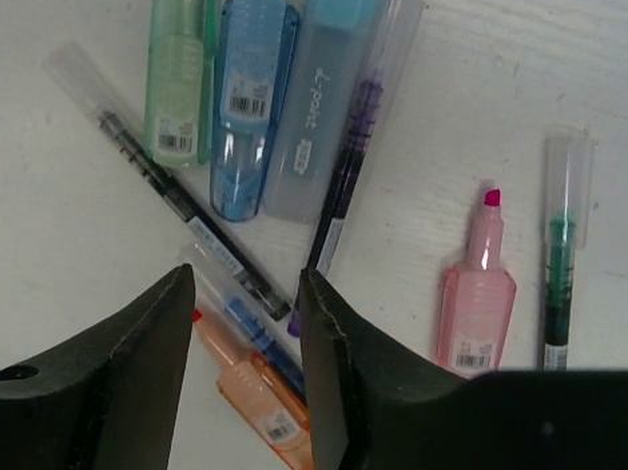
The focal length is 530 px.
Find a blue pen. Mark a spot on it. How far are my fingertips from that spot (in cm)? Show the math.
Where the fingertips would meet: pixel (245, 282), depth: about 14.9 cm
Blue pen: pixel (259, 26), depth: about 18.1 cm
Forward = object depth - fingertip depth = 18.1 - 14.9 = 3.2 cm
Right of the fingertips: about 0.4 cm
Down from the fingertips: about -8.5 cm
Distance = sqrt(forward^2 + right^2 + down^2) = sqrt(3.2^2 + 0.4^2 + (-8.5)^2) = 9.1 cm
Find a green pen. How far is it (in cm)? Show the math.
Pixel: (185, 6)
Edges: (149, 42), (216, 46)
Size in the image = sqrt((216 - 149)^2 + (46 - 42)^2) = 67 px
Real size: about 2.4 cm
Distance from the camera = focal length * real size / size in the image = 530 * 2.4 / 67 = 19.0 cm
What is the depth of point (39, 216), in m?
0.237
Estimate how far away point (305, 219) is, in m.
0.214
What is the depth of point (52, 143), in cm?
22.3
